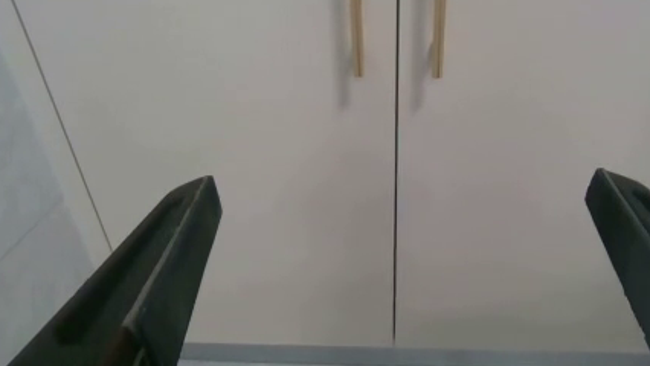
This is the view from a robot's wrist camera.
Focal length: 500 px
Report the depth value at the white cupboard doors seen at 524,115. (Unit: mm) About 541 mm.
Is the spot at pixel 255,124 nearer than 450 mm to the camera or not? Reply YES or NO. NO.
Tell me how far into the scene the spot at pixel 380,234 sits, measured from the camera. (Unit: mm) About 651 mm.
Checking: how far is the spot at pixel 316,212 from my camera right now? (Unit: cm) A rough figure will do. About 64 cm.
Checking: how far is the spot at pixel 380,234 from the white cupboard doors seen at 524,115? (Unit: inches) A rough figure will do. About 9 in.
